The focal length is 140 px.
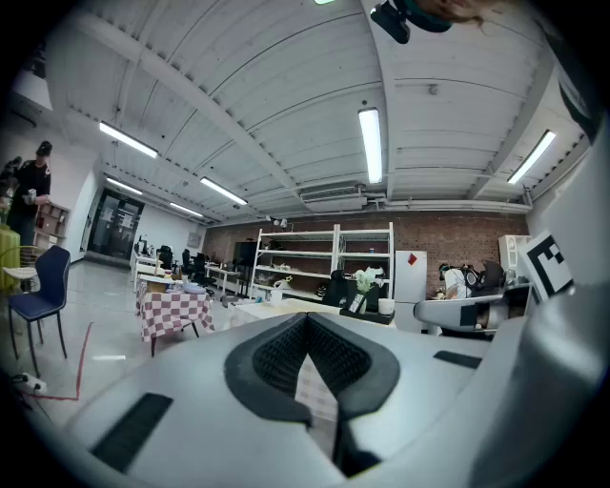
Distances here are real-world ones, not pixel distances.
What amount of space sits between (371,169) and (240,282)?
430.8cm

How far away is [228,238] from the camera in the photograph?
510.4cm

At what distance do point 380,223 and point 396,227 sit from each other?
0.335m

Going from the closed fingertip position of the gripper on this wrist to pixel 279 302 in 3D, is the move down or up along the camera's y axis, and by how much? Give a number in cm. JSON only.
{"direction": "down", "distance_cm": 31.7}

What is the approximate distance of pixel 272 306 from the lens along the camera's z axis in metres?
0.845

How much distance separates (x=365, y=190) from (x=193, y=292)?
3.314 metres

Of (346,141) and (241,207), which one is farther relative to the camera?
(241,207)

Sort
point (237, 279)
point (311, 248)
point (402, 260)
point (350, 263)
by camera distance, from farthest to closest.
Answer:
point (237, 279)
point (311, 248)
point (350, 263)
point (402, 260)

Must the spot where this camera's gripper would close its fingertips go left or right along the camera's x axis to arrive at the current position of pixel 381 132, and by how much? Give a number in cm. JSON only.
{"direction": "right", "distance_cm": 99.2}

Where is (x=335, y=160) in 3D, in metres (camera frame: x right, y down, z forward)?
(0.514, -1.383, 2.178)

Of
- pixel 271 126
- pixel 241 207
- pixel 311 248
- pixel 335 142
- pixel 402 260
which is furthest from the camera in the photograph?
pixel 241 207

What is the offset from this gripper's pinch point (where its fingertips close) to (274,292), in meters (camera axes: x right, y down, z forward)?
(-0.200, 0.247, 0.744)

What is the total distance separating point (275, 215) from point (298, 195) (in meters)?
1.415

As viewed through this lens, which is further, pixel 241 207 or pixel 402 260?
pixel 241 207

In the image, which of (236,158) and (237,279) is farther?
(237,279)

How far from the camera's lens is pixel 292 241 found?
12.385ft

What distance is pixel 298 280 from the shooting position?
3.413 m

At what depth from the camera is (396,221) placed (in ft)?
9.046

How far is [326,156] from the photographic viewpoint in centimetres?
212.6

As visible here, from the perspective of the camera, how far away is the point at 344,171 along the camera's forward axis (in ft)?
7.895

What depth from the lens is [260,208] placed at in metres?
4.366

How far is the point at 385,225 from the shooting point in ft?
9.369

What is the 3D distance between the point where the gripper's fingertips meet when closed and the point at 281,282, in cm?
297.7

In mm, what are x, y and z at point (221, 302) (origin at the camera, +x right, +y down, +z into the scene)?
(-2027, 1439, 3077)

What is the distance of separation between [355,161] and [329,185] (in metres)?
0.847

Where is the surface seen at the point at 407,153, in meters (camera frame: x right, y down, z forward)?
(1.542, -1.354, 1.695)

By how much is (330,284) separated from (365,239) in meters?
1.325
